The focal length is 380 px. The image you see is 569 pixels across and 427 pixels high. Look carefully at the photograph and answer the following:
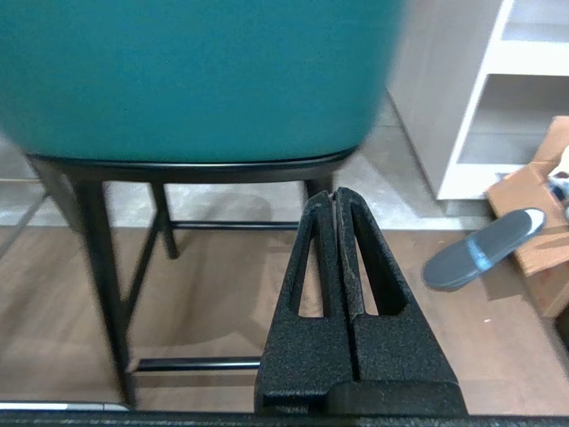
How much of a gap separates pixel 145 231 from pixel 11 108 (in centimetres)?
78.5

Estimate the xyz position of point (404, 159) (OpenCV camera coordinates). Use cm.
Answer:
(42.3, -19.1, 131.9)

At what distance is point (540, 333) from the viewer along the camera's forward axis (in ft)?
2.66

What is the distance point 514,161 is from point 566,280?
18.85 inches

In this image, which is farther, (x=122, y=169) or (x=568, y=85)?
(x=568, y=85)

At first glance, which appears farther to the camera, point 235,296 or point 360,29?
point 235,296

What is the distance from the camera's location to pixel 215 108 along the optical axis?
0.29 meters

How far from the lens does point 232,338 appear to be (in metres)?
0.82

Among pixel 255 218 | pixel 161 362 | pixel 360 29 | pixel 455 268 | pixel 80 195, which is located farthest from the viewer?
pixel 255 218

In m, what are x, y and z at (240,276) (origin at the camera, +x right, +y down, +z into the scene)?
(-0.107, 0.153, 0.944)

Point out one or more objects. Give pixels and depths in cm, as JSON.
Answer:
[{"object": "open cardboard box", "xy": [542, 196], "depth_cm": 82.4}]

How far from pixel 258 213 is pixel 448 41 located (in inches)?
26.55

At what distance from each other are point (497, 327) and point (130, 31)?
0.90m

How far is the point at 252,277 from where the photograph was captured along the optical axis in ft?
3.07

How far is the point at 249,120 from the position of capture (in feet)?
1.00

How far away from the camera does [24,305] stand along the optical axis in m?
0.89

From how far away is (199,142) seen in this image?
0.32 meters

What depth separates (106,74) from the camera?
271 mm
